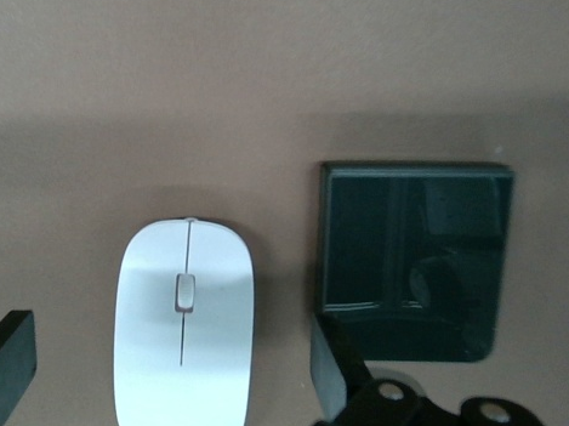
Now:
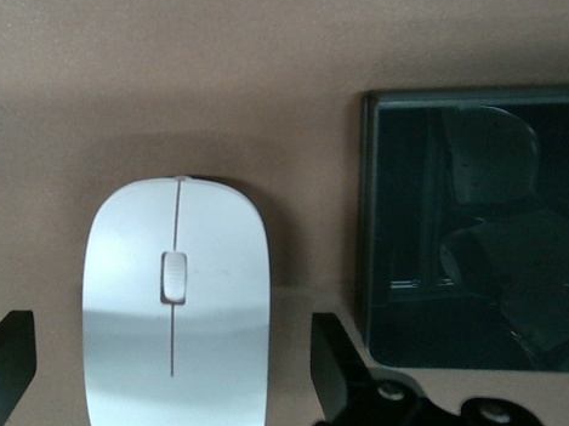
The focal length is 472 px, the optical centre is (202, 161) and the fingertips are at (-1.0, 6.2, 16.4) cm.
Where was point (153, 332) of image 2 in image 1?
[169, 332]
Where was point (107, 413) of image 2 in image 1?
[131, 392]
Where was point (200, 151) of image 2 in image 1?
[203, 199]
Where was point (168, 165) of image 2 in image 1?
[179, 209]
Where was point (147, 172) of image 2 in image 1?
[164, 214]
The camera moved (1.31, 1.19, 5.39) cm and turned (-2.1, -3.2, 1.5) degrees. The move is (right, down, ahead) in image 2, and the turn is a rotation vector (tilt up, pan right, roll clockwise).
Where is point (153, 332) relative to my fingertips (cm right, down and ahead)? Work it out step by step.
Same point in image 1: (169, 332)
Lens distortion: small
Corrected for the turn = (169, 332) rotated by (2.1, 3.2, -1.5) degrees = (200, 313)
Parallax in x = 200 - 153 = 47 px
Pixels from centre = 200 - 202 = -2 px
Depth = (focal length * move right - pixels from centre * move ahead) / parallax = (472 * 1.31 - (-2) * 5.39) / 47 = (618.32 - (-10.78)) / 47 = 629.1 / 47 = 13.4 cm
Right of the camera = (x - centre x) * depth / focal length = (153 - 202) * 13.4 / 472 = -1.4 cm
Down from the camera = (y - centre y) * depth / focal length = (332 - 161) * 13.4 / 472 = 4.9 cm
From the fingertips = (right, down, depth) - fingertips = (-1.4, 4.9, 13.4) - (-1.0, 6.2, 16.4) = (-0.4, -1.3, -3.0) cm
If I closed now, would that point be between the fingertips? maybe
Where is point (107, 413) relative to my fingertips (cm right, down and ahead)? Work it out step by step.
Same point in image 1: (131, 392)
Lens distortion: small
Corrected for the turn = (131, 392) rotated by (2.1, 3.2, -1.5) degrees = (164, 371)
Parallax in x = 164 - 107 = 57 px
Pixels from centre = 164 - 202 = -38 px
Depth = (focal length * move right - pixels from centre * move ahead) / parallax = (472 * 1.31 - (-38) * 5.39) / 57 = (618.32 - (-204.82)) / 57 = 823.14 / 57 = 14.4 cm
Right of the camera = (x - centre x) * depth / focal length = (107 - 202) * 14.4 / 472 = -2.9 cm
Down from the camera = (y - centre y) * depth / focal length = (413 - 161) * 14.4 / 472 = 7.7 cm
From the fingertips = (right, down, depth) - fingertips = (-2.9, 7.7, 14.4) - (-1.0, 6.2, 16.4) = (-1.9, 1.5, -2.0) cm
If I closed now, would that point be between the fingertips? maybe
